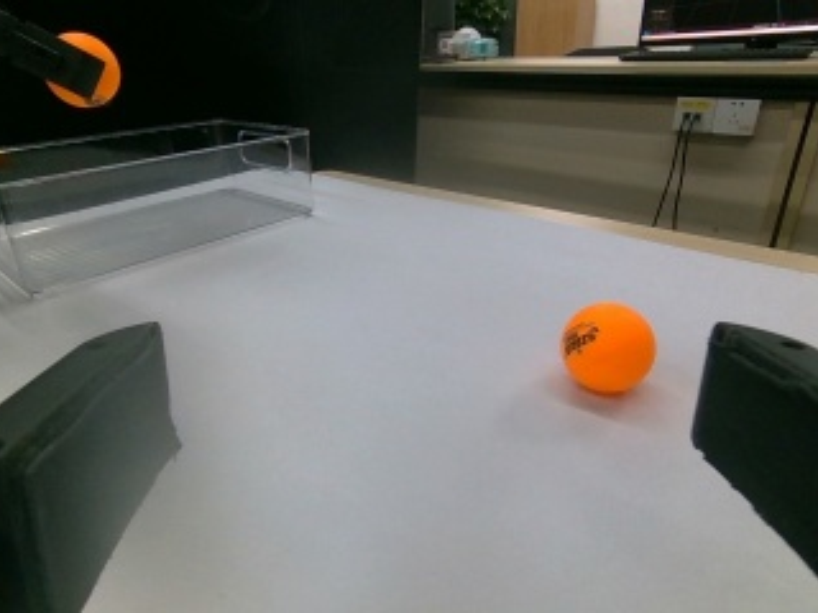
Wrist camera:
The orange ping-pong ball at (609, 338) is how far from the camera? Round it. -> approximately 23cm
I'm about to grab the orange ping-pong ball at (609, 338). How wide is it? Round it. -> approximately 4cm
